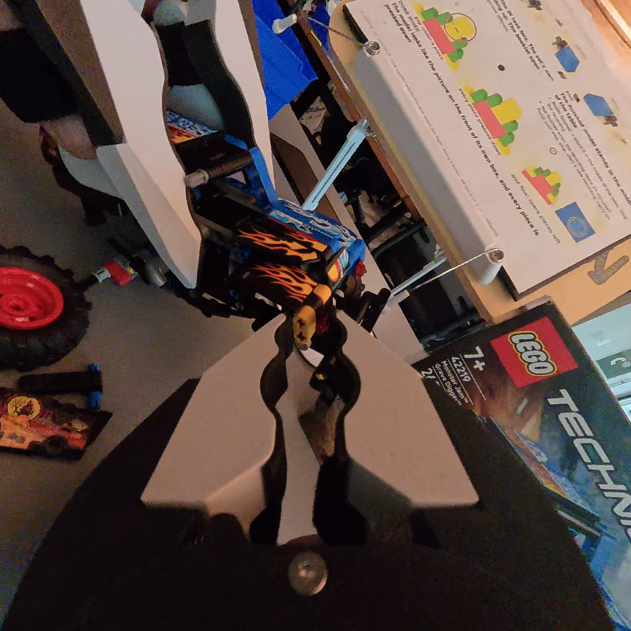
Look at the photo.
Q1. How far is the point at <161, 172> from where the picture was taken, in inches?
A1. 5.0 in.

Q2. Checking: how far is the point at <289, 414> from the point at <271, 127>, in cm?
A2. 49.0 cm.

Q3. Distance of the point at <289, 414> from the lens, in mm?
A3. 261 mm.

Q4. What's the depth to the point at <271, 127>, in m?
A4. 0.565 m.

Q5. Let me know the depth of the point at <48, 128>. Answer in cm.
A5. 12.5 cm.

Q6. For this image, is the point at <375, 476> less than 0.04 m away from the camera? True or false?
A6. False.

